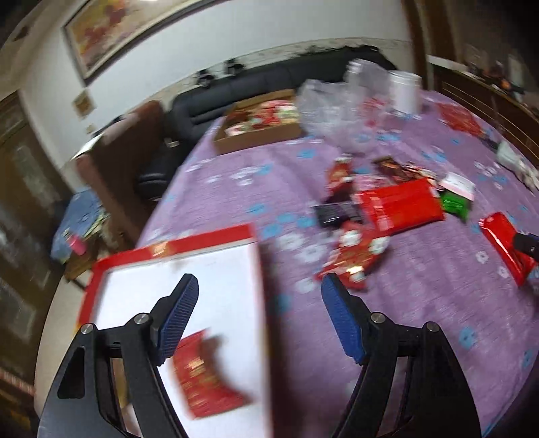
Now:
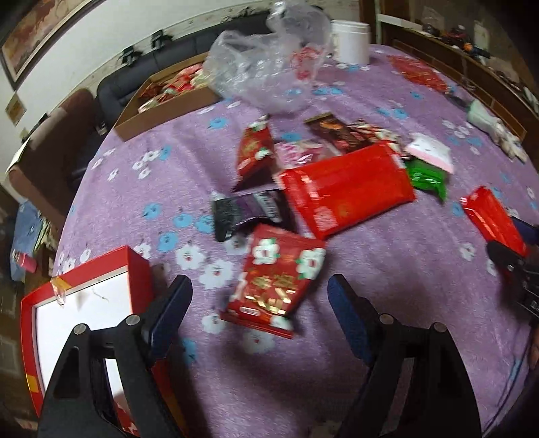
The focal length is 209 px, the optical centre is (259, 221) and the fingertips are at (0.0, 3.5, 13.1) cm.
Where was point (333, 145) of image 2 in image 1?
[391, 178]
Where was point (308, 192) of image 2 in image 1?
[374, 206]
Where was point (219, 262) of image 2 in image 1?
[314, 245]
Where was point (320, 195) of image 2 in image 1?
[382, 208]
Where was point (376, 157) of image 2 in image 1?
[419, 188]
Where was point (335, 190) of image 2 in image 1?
[391, 206]
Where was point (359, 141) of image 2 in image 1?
[408, 177]
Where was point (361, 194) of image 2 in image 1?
[408, 211]
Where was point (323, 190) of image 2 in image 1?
[384, 206]
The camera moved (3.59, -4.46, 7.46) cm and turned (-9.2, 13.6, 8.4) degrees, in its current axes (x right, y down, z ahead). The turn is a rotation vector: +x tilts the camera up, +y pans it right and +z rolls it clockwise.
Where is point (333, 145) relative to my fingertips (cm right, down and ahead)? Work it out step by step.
Same point in image 1: (391, 178)
Lens distortion: too large to triangulate
Estimated depth ≈ 17.7 cm
Right of the camera ≈ 6.9 cm
Down from the camera ≈ -7.1 cm
Offset = (right, down, depth) - fingertips = (6.9, -7.1, 17.7) - (0.0, 3.5, 13.1) = (6.9, -10.6, 4.6) cm
Between the fingers? no
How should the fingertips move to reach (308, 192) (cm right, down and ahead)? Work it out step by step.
Same point in image 1: (374, 206)
Lens distortion: too large to triangulate
Estimated depth ≈ 14.4 cm
Right of the camera = (x - centre x) × depth / focal length = (308 - 259) × 14.4 / 209 = 3.4 cm
Down from the camera = (y - centre y) × depth / focal length = (192 - 221) × 14.4 / 209 = -2.0 cm
Offset = (right, down, depth) - fingertips = (3.4, -2.0, 14.4) - (0.0, 3.5, 13.1) = (3.4, -5.5, 1.3) cm
Between the fingers? no
